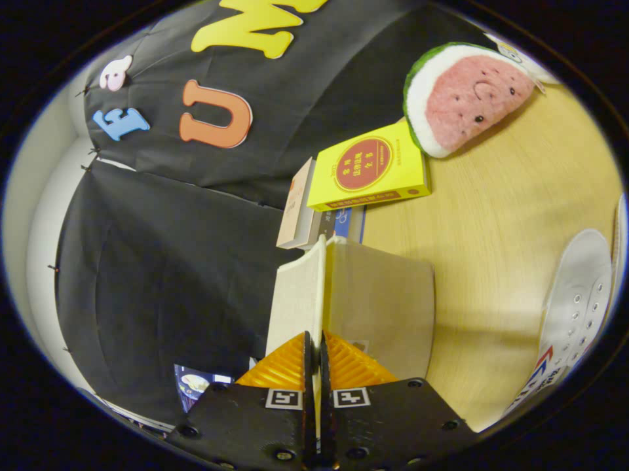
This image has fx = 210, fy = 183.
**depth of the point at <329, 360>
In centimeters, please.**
about 9.1 cm

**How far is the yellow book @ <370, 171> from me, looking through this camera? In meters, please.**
about 0.362 m

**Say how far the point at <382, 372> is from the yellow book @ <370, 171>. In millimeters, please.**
about 362 mm

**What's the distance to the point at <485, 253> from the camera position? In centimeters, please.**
about 19.8 cm

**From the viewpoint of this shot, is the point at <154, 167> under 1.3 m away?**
yes

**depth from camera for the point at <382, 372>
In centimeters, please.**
about 7.6 cm

